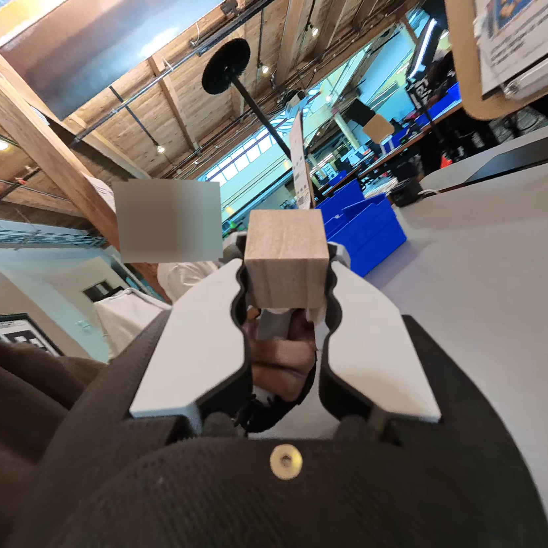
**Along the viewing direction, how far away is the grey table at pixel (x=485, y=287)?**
Estimated at 26.1 centimetres.

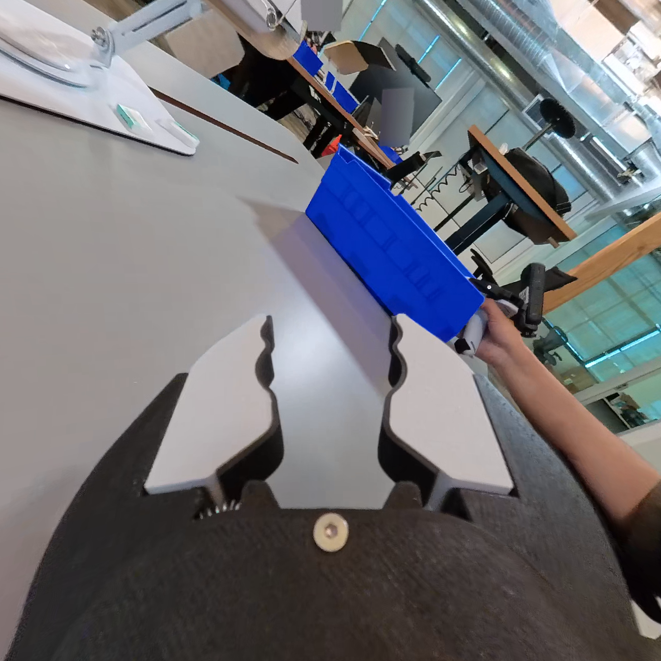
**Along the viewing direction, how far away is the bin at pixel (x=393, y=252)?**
Estimated at 38.5 centimetres.

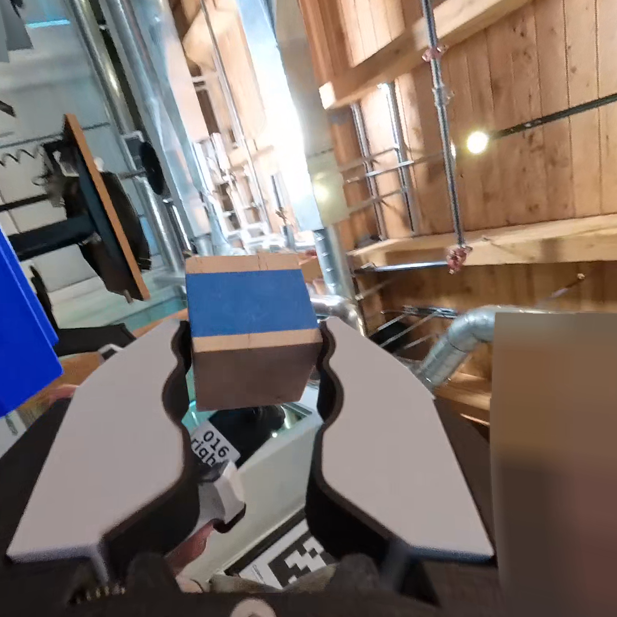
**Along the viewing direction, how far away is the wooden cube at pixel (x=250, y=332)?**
Estimated at 11.8 centimetres.

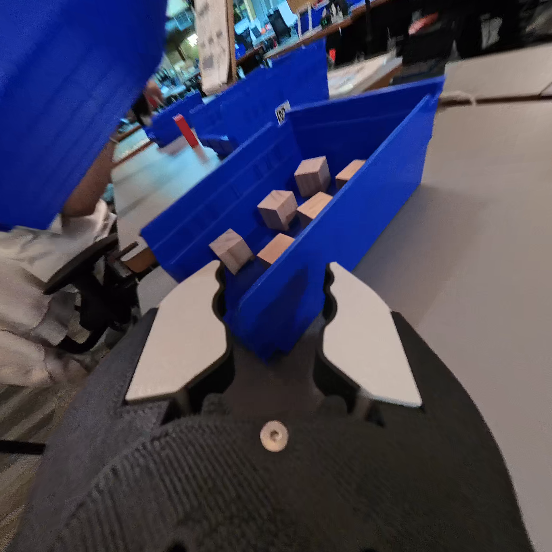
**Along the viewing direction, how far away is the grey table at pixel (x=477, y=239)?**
Estimated at 21.3 centimetres.

